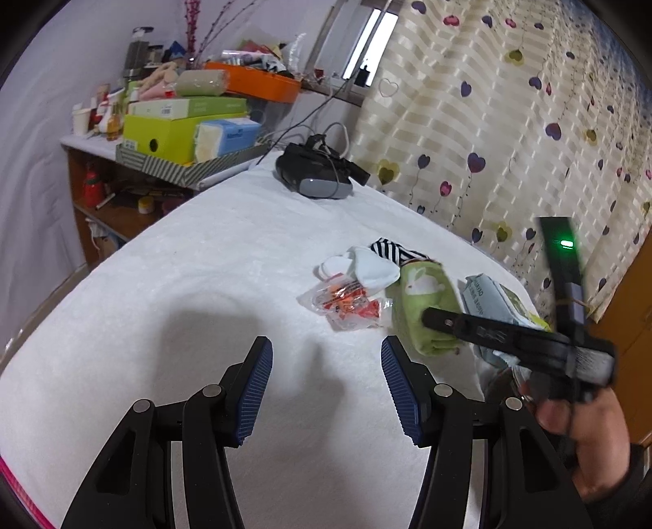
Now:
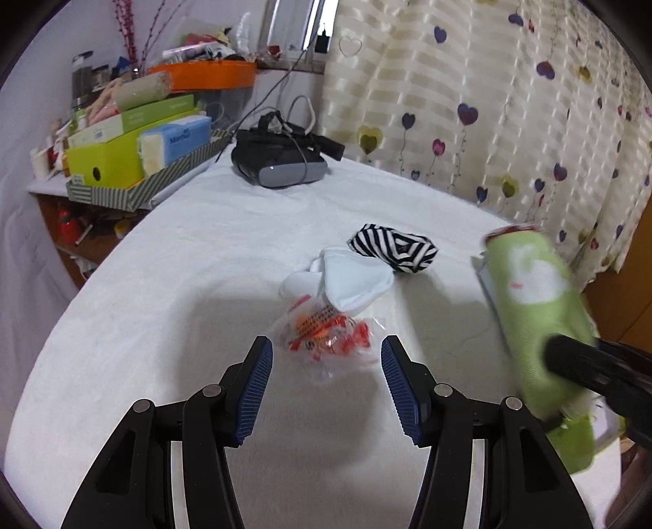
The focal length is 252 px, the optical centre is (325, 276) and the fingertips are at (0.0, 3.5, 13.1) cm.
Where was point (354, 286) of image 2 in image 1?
[374, 272]
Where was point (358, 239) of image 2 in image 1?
[373, 248]
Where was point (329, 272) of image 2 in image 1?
[358, 258]
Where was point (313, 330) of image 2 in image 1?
[343, 295]
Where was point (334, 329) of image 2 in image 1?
[358, 298]
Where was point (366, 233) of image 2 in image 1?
[379, 245]
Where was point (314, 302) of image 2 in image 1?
[345, 278]
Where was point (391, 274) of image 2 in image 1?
[398, 272]
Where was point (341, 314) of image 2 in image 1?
[363, 288]
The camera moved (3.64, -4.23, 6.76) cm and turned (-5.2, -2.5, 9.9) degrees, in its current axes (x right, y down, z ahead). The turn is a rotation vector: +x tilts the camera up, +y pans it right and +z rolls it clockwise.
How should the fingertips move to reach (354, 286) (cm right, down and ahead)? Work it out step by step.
Match in image 1: (374, 272)
Lens distortion: small
With the camera's turn undone = (374, 272) rotated by (5.2, 2.5, -9.9) degrees = (382, 239)
Shift in y = 239 - 286 = -47 px
Pixels from centre = 239 - 276 = -37 px
Depth = (focal length × move down - pixels from centre × move ahead) / shift = (252 × (-4.23) - (-37) × 6.76) / (-47) = (-1065.96 - (-250.12)) / (-47) = -815.84 / (-47) = 17.4 cm
Right of the camera = (x - centre x) × depth / focal length = (354 - 325) × 17.4 / 252 = 2.0 cm
Down from the camera = (y - centre y) × depth / focal length = (286 - 276) × 17.4 / 252 = 0.7 cm
From the fingertips = (right, down, depth) - fingertips = (2.0, 0.7, 17.4) - (0.0, 3.5, 13.1) = (2.0, -2.8, 4.3) cm
Between the fingers? no
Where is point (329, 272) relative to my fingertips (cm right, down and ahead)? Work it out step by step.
Match in image 1: (358, 258)
Lens distortion: small
With the camera's turn undone = (358, 258) rotated by (5.2, 2.5, -9.9) degrees = (364, 228)
Shift in y = 228 - 272 = -44 px
Pixels from centre = 228 - 276 = -48 px
Depth = (focal length × move down - pixels from centre × move ahead) / shift = (252 × (-4.23) - (-48) × 6.76) / (-44) = (-1065.96 - (-324.48)) / (-44) = -741.48 / (-44) = 16.9 cm
Right of the camera = (x - centre x) × depth / focal length = (329 - 325) × 16.9 / 252 = 0.3 cm
Down from the camera = (y - centre y) × depth / focal length = (272 - 276) × 16.9 / 252 = -0.3 cm
From the fingertips = (right, down, depth) - fingertips = (0.3, -0.3, 16.9) - (0.0, 3.5, 13.1) = (0.3, -3.8, 3.8) cm
Between the fingers? no
